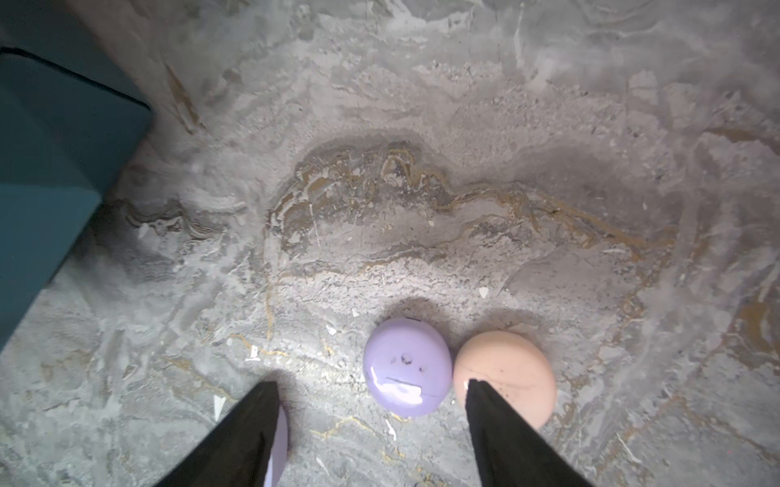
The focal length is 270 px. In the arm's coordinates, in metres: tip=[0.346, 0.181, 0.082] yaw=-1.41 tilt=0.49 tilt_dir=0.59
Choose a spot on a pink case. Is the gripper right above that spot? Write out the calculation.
Pink case: pixel (519, 370)
Going straight down, the gripper lands at: (397, 338)
Offset right in the image ≈ 0.060 m
Offset up in the image ≈ -0.009 m
Image right, in the arm's axes = (cos(yaw), sin(yaw)) = (cos(-1.41), sin(-1.41)) = (0.160, -0.987)
Image up, in the arm's axes = (-sin(yaw), cos(yaw)) = (0.987, 0.160)
Move = offset right × image right + offset up × image up = 0.060 × (0.160, -0.987) + (-0.009) × (0.987, 0.160) = (0.001, -0.061) m
Target = tip + move = (0.346, 0.181) + (0.001, -0.061) = (0.347, 0.120) m
Distance to move = √(0.001² + (-0.061)²) = 0.061 m
Lined up (within 0.02 m)? 0.061 ≥ 0.02, so no
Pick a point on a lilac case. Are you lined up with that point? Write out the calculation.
Lilac case: pixel (407, 366)
Going straight down, the gripper lands at: (397, 338)
Offset right in the image ≈ 0.006 m
Offset up in the image ≈ -0.012 m
Image right, in the arm's axes = (cos(yaw), sin(yaw)) = (cos(-1.41), sin(-1.41)) = (0.160, -0.987)
Image up, in the arm's axes = (-sin(yaw), cos(yaw)) = (0.987, 0.160)
Move = offset right × image right + offset up × image up = 0.006 × (0.160, -0.987) + (-0.012) × (0.987, 0.160) = (-0.011, -0.008) m
Target = tip + move = (0.346, 0.181) + (-0.011, -0.008) = (0.335, 0.173) m
Distance to move = √((-0.011)² + (-0.008)²) = 0.014 m
Lined up (within 0.02 m)? 0.014 < 0.02, so yes
